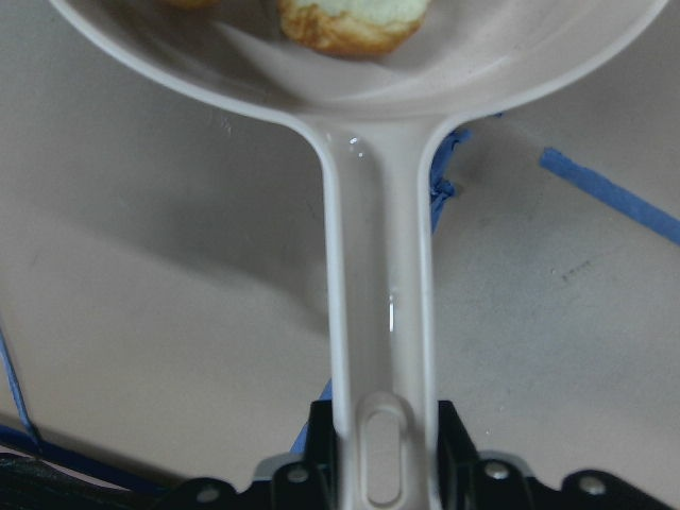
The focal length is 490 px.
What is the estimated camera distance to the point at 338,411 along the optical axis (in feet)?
0.449

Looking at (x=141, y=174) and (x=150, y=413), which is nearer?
(x=141, y=174)

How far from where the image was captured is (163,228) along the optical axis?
22.2cm

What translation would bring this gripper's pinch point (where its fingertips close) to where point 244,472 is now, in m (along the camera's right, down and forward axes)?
(-0.064, 0.055, 0.097)

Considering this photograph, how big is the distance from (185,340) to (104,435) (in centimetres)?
6.8

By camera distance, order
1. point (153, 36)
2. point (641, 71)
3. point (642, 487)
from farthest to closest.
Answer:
point (642, 487), point (641, 71), point (153, 36)

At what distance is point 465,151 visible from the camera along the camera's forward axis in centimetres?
21.9

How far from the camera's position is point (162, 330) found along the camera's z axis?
235 mm

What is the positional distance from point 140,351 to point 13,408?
0.072 meters

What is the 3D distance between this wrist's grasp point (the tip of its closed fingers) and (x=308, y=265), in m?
0.092

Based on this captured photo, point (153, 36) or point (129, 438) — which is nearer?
point (153, 36)

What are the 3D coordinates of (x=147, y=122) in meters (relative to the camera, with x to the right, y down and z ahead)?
(-0.083, -0.057, 0.209)

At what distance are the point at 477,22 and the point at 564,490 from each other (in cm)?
17.1

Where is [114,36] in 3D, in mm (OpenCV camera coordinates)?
(-77, -74, 165)

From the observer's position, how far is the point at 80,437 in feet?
0.813

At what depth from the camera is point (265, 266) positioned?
0.229m

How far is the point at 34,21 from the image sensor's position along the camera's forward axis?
196mm

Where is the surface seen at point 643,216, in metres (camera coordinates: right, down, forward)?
(0.141, -0.019, 0.231)

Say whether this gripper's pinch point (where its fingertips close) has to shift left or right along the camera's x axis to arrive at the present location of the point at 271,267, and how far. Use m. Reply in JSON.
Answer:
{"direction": "left", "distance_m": 0.046}

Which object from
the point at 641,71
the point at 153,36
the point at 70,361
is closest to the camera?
the point at 153,36

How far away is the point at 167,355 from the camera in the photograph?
23.8 cm

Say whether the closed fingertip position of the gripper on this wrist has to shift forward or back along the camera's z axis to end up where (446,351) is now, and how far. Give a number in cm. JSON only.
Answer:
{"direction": "forward", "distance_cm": 8.5}

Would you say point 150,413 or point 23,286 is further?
point 150,413

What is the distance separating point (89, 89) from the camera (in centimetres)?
20.4

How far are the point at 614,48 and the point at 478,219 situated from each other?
0.085 meters

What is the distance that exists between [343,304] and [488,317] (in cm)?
12.4

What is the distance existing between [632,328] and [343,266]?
182 millimetres
